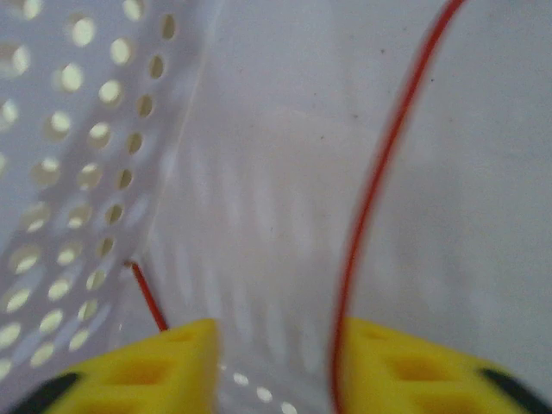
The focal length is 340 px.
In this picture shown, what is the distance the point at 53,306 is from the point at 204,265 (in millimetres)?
58

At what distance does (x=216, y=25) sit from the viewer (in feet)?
0.434

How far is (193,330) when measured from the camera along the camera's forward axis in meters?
0.082

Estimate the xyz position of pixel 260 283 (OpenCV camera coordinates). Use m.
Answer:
(-0.005, 0.029, 0.132)

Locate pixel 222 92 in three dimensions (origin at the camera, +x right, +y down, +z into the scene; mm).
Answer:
(-19, -46, 133)

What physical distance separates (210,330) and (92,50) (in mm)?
90

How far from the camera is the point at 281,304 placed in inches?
5.08

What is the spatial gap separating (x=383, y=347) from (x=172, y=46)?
122 mm

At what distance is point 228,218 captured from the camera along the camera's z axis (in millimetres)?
136

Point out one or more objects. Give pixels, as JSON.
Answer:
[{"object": "red cable", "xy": [379, 172]}]

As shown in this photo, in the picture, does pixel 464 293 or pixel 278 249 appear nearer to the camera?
pixel 464 293

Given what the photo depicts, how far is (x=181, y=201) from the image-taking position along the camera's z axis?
0.470 feet

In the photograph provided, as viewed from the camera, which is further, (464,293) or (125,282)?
(125,282)

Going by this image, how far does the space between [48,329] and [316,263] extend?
0.342 feet

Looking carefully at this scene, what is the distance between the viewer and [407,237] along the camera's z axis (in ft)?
0.366

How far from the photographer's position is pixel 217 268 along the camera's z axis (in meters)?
0.139

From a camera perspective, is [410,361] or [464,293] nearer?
[410,361]

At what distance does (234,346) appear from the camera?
0.452 feet
